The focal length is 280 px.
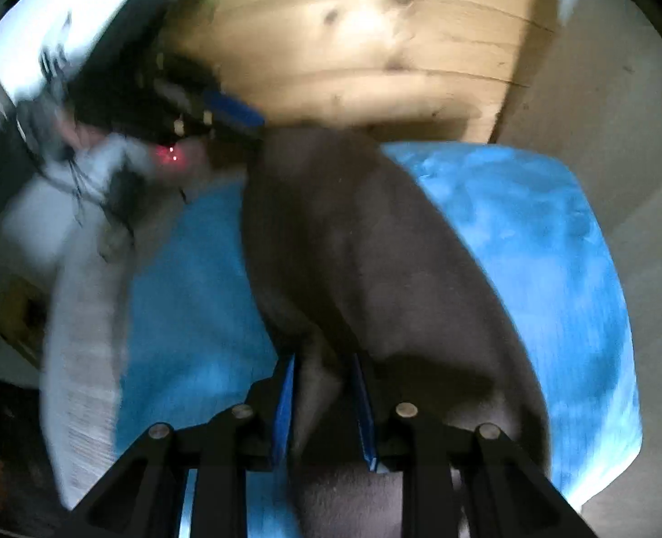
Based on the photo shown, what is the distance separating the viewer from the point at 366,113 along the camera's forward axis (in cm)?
26.9

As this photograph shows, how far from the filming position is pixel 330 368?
11.3 cm

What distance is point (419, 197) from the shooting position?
0.147 metres

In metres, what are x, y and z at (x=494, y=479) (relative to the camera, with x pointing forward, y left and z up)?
(0.046, -0.042, -0.051)

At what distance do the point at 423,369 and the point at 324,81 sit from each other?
27.4 centimetres

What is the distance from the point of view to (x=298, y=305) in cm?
13.4

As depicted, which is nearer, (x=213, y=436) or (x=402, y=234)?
(x=213, y=436)

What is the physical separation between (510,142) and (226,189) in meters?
0.304

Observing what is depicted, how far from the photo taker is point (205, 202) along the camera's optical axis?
7.66 inches

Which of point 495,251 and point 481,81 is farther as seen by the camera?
point 481,81

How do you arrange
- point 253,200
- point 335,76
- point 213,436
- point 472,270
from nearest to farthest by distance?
point 213,436, point 472,270, point 253,200, point 335,76

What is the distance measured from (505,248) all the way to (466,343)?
70 mm

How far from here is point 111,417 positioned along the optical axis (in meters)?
0.185

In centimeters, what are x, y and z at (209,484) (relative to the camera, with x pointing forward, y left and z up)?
(4.5, 2.8, -4.9)

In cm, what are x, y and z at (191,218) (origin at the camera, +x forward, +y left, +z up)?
(18.7, 10.3, 3.8)

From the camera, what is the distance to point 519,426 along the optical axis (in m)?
0.090

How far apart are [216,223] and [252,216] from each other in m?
0.031

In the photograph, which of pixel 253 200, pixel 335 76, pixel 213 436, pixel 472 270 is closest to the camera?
pixel 213 436

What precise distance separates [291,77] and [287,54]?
0.028 meters

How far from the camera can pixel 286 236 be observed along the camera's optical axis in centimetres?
15.3

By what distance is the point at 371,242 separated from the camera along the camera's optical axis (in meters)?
0.136

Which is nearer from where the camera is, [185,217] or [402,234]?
[402,234]

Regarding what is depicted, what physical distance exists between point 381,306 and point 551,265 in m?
0.115
